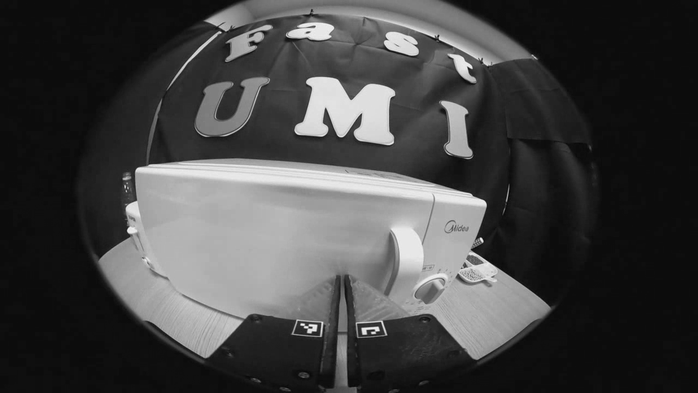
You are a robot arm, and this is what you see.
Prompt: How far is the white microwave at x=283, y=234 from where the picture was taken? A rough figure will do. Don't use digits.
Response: eleven centimetres

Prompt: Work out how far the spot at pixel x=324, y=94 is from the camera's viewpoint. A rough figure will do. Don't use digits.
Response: fifty-two centimetres

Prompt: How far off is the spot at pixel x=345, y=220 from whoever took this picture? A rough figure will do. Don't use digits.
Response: eleven centimetres

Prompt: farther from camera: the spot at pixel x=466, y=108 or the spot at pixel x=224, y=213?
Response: the spot at pixel x=466, y=108

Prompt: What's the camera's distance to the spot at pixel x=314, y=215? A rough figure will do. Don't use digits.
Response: eleven centimetres

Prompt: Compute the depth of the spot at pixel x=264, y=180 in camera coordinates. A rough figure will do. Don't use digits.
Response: ten centimetres

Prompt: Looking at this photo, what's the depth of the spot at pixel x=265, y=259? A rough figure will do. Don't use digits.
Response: eleven centimetres

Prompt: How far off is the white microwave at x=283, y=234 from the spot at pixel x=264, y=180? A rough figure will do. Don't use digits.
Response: four centimetres

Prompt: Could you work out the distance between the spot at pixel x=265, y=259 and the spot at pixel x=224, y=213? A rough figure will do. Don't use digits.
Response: five centimetres

